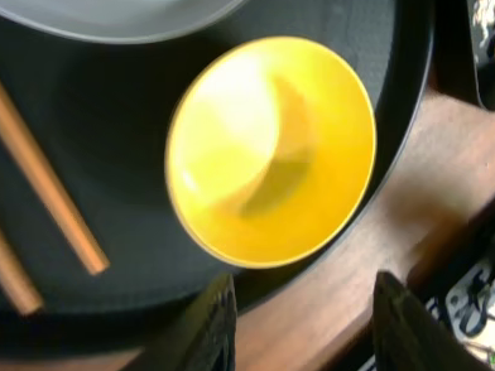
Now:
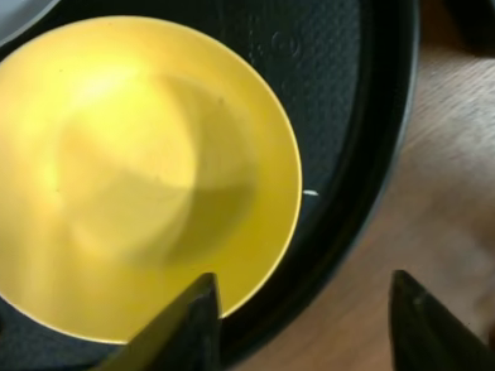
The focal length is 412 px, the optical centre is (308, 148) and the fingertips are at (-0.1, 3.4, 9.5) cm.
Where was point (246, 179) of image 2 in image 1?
[304, 159]
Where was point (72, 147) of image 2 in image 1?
[204, 117]
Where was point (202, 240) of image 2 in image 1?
[270, 199]
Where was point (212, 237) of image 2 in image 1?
[278, 198]
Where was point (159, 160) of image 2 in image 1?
[256, 135]
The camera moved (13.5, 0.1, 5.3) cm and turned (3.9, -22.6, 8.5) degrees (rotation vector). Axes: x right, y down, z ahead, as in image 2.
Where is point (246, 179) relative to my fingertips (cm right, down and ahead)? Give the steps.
In image 1: (304, 159)
Lens distortion: small
Corrected for the turn = (304, 159) rotated by (-3.9, 22.6, -8.5) degrees = (479, 177)
Parallax in x = 479 - 246 = 233 px
Pixels from centre = 479 - 308 = 171 px
Depth = (focal length · move right - pixels from centre · move ahead) / parallax = (412 · 13.5 - 171 · 5.3) / 233 = (5562 - 906.3) / 233 = 4655.7 / 233 = 20.0 cm
Right of the camera = (x - centre x) · depth / focal length = (246 - 308) · 20.0 / 412 = -3.0 cm
Down from the camera = (y - centre y) · depth / focal length = (179 - 148) · 20.0 / 412 = 1.5 cm
Offset = (right, down, depth) - fingertips = (-3.0, 1.5, 20.0) - (-0.1, 3.4, 9.5) = (-2.9, -1.9, 10.5) cm
Would the fingertips close on that exact spot? no
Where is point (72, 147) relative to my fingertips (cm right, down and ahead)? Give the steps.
In image 1: (204, 117)
Lens distortion: small
Corrected for the turn = (204, 117) rotated by (-3.9, 22.6, -8.5) degrees = (367, 149)
Parallax in x = 367 - 72 = 295 px
Pixels from centre = 367 - 308 = 59 px
Depth = (focal length · move right - pixels from centre · move ahead) / parallax = (412 · 13.5 - 59 · 5.3) / 295 = (5562 - 312.7) / 295 = 5249.3 / 295 = 17.8 cm
Right of the camera = (x - centre x) · depth / focal length = (72 - 308) · 17.8 / 412 = -10.2 cm
Down from the camera = (y - centre y) · depth / focal length = (147 - 148) · 17.8 / 412 = 0.0 cm
Offset = (right, down, depth) - fingertips = (-10.2, 0.0, 17.8) - (-0.1, 3.4, 9.5) = (-10.1, -3.4, 8.3) cm
Would the fingertips close on that exact spot? no
